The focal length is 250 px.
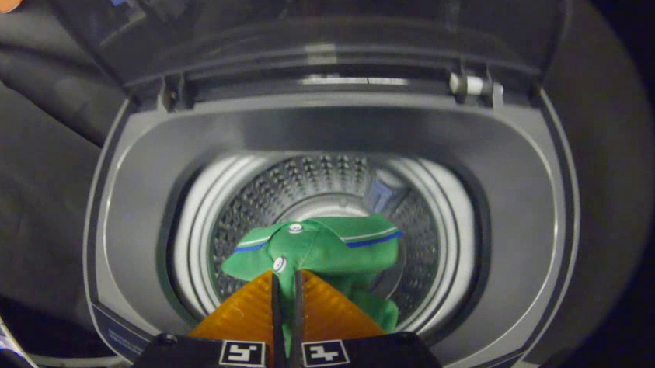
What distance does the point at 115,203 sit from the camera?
14.8 centimetres

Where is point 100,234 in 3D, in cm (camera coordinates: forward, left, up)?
(13.6, 18.1, -5.2)

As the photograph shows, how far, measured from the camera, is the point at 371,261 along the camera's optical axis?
0.137 metres

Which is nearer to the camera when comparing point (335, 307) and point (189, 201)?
point (335, 307)

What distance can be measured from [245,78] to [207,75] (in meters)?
0.038

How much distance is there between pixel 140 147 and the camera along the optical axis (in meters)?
0.165

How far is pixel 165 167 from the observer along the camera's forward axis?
0.191 meters

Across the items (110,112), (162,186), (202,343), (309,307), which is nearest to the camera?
(202,343)

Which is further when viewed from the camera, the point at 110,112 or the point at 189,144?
the point at 110,112

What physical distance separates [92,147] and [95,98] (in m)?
0.206

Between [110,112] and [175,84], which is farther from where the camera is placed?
[110,112]

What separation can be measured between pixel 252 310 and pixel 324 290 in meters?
0.038

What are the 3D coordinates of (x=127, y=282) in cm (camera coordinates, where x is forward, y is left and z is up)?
(13.2, 15.1, -9.2)

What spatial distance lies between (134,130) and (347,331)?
8.79 inches

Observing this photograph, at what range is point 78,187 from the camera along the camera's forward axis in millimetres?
525

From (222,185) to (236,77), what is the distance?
0.381 feet

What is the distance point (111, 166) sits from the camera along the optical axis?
151 millimetres

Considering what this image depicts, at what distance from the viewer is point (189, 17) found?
12.9 cm

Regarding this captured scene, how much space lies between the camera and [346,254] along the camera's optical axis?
13.7 centimetres

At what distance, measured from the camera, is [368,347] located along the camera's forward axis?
0.064 meters

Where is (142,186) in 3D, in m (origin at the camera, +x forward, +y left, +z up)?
(0.174, 0.159, -0.005)

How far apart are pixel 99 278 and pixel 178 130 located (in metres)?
0.168

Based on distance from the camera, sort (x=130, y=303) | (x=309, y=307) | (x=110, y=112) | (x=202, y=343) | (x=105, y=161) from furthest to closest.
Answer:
(x=110, y=112), (x=105, y=161), (x=130, y=303), (x=309, y=307), (x=202, y=343)
